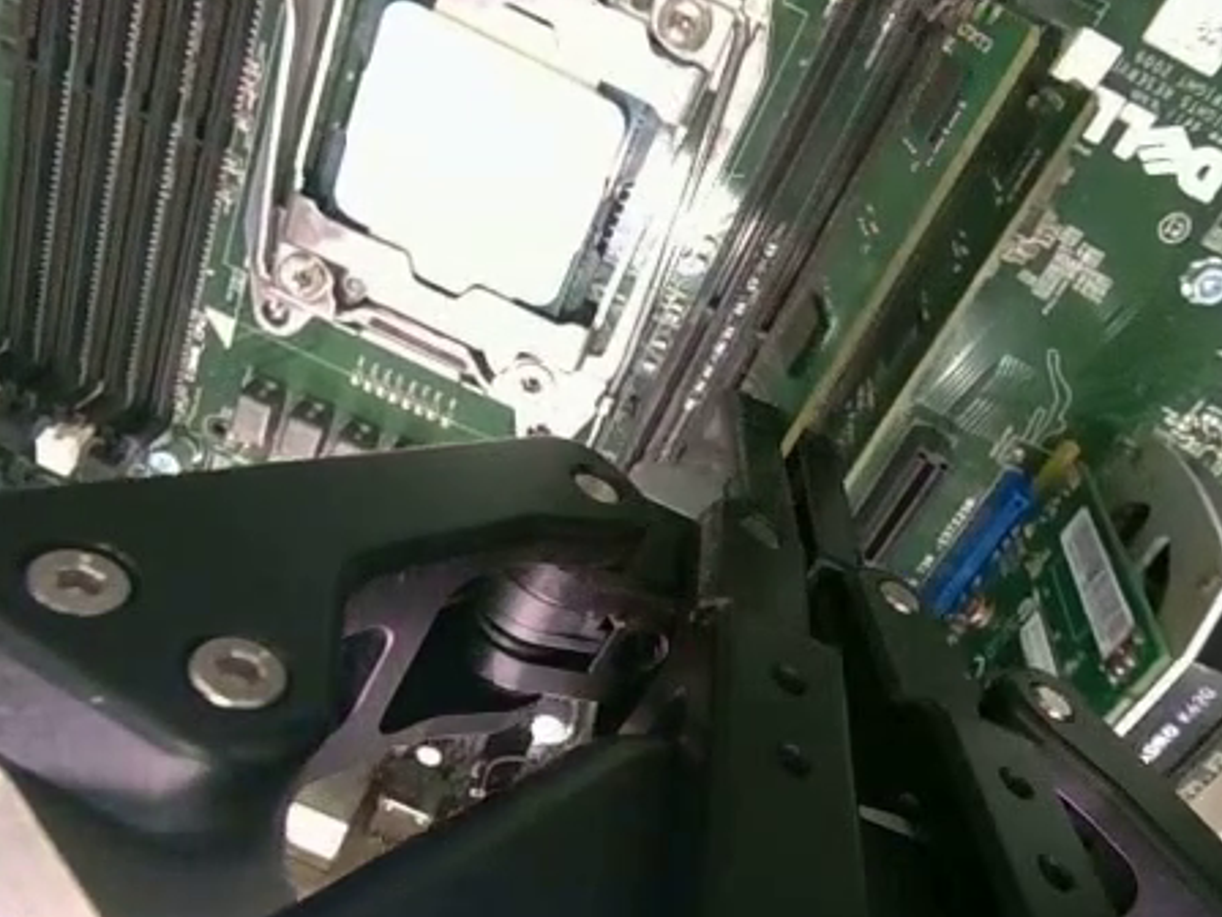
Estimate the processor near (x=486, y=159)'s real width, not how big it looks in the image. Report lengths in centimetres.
4.4
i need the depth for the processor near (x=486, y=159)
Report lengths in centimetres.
18.2
